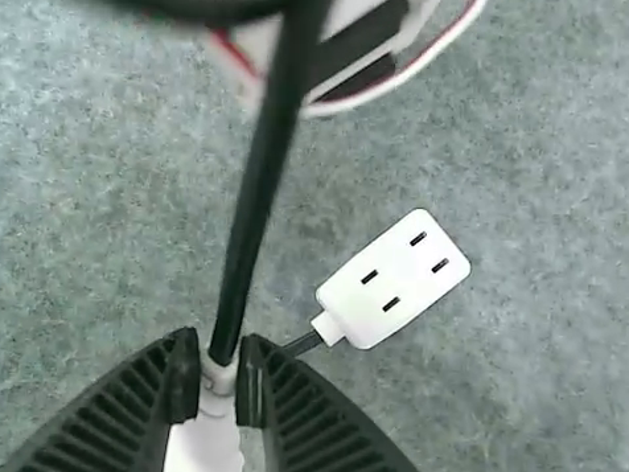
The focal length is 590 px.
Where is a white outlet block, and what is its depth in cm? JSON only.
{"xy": [393, 280], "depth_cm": 20.7}
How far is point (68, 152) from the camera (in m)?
0.23
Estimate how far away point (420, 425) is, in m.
0.22
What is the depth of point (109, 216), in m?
0.23
